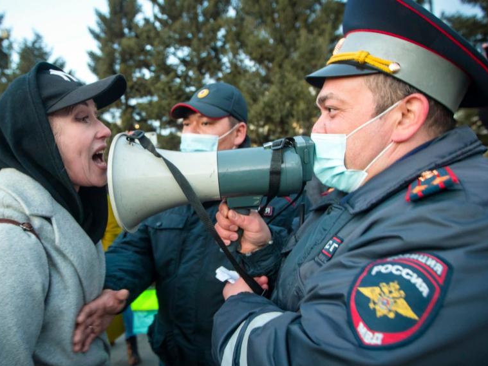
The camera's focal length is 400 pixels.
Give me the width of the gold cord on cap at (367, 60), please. 1.8 cm.
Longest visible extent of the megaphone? 30.8 cm.
